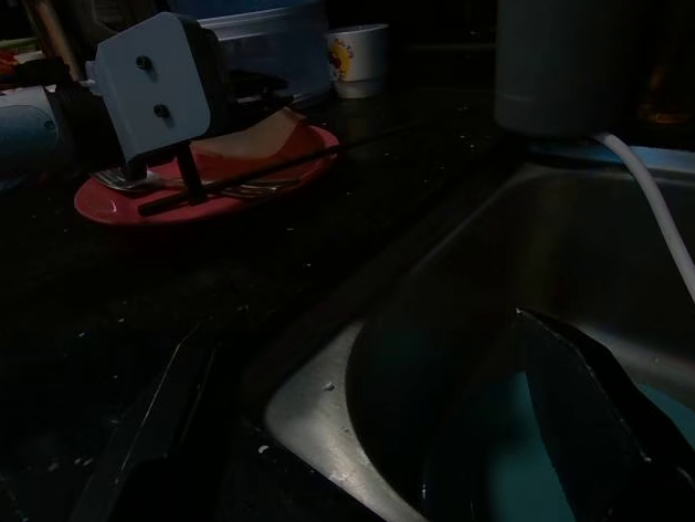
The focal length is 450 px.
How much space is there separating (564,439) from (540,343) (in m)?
0.019

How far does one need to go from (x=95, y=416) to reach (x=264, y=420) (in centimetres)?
7.3

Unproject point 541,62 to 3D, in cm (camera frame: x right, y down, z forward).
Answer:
(16.4, -16.7, 36.8)

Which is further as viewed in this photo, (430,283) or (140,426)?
(430,283)

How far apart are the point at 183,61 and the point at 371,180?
194mm

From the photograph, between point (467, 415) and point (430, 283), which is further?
point (467, 415)

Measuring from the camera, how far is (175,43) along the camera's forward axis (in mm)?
189

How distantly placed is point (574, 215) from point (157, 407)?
427 mm

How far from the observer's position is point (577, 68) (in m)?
0.360

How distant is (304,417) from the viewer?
21.5 centimetres

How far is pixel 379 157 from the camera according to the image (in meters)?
0.402

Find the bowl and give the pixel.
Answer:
(524, 460)

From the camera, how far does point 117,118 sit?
21.5 cm

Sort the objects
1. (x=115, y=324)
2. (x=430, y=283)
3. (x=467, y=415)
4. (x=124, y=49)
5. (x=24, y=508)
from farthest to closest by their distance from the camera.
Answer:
(x=467, y=415), (x=430, y=283), (x=115, y=324), (x=124, y=49), (x=24, y=508)

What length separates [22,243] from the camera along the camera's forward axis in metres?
0.321

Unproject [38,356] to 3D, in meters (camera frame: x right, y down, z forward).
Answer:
(-0.148, 0.046, 0.211)

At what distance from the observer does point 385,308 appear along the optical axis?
11.20 inches

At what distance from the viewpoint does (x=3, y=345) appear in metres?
0.222
